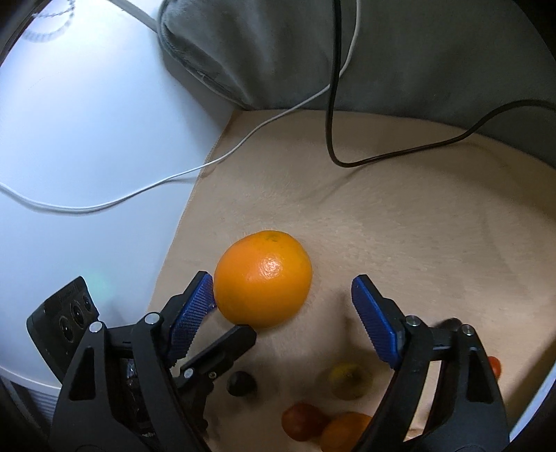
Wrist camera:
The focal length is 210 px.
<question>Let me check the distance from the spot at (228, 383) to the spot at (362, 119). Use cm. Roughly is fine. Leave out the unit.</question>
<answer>26</answer>
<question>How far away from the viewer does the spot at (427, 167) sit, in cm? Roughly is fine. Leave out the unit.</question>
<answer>13</answer>
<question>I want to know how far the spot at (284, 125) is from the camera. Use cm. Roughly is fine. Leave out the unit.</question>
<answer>23</answer>
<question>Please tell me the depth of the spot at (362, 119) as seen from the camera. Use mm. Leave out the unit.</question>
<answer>171</answer>
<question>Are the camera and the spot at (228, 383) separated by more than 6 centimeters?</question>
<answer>Yes</answer>
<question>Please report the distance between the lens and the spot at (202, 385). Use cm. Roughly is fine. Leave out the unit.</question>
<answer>9</answer>
